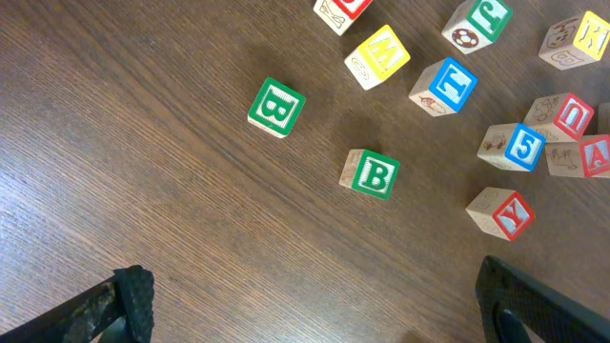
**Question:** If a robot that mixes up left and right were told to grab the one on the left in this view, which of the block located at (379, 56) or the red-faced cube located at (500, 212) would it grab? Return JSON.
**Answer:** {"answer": "the red-faced cube"}

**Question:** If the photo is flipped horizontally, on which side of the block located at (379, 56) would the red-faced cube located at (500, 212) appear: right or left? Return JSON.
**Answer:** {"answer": "left"}

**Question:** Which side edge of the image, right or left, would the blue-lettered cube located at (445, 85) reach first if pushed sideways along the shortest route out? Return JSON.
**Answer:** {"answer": "right"}

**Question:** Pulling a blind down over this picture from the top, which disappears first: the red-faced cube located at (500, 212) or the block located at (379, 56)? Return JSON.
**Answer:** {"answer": "the block"}

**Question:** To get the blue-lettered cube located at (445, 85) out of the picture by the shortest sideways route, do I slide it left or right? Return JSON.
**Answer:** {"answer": "right"}

